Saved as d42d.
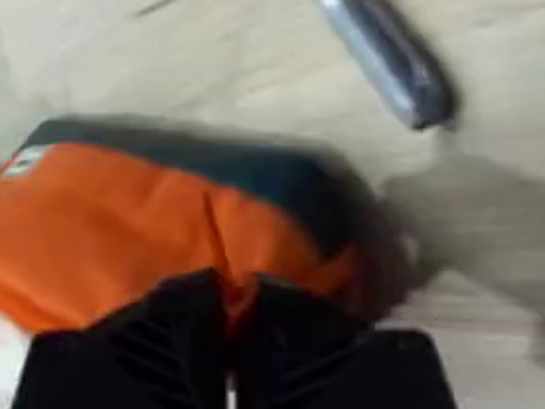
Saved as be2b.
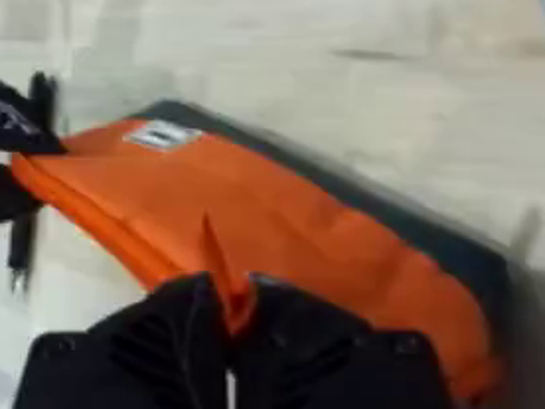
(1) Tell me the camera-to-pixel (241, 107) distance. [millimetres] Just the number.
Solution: 351
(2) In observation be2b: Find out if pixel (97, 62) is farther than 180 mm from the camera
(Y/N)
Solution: Y
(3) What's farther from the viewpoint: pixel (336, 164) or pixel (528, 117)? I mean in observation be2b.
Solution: pixel (336, 164)
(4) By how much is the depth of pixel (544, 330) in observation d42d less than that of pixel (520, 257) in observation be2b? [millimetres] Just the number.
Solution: 51
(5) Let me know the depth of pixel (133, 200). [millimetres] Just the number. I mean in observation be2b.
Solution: 258
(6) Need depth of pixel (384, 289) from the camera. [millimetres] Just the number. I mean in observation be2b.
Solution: 233
